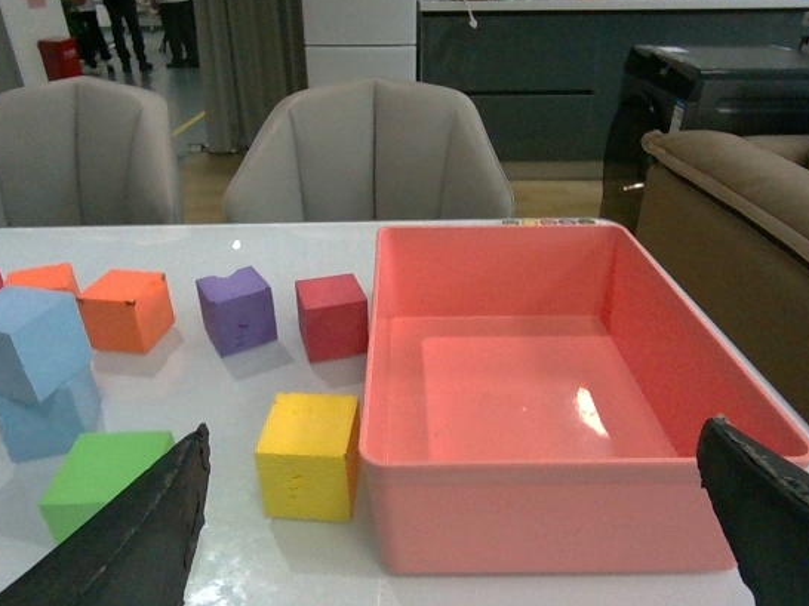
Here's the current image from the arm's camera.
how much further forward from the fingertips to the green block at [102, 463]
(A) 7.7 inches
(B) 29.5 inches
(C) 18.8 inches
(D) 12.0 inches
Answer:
A
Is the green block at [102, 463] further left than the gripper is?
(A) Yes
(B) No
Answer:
A
